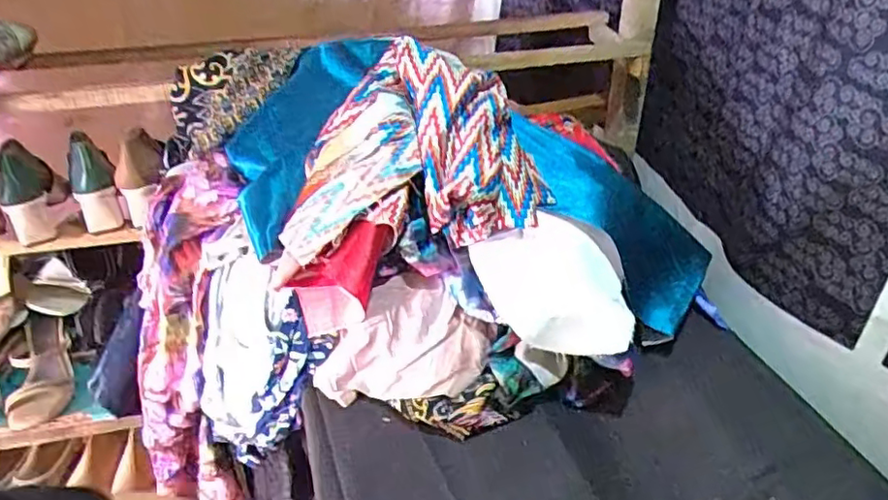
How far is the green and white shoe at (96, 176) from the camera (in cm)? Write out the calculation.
Edge pixels: (82, 131), (103, 232)
Real span parallel to the image plane ≈ 15.3 cm
Span in the image = √((103 − 82)² + (232 − 131)²) = 103 px
Focal length ≈ 630 px
Distance = focal length × real span / span in the image = 630 × 15.3 / 103 = 93.6 cm
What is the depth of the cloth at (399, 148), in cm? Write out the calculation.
Edge pixels: (298, 200), (554, 200)
Real span parallel to the image plane ≈ 26.5 cm
Span in the image = 554 − 298 = 256 px
Distance = focal length × real span / span in the image = 630 × 26.5 / 256 = 65.2 cm
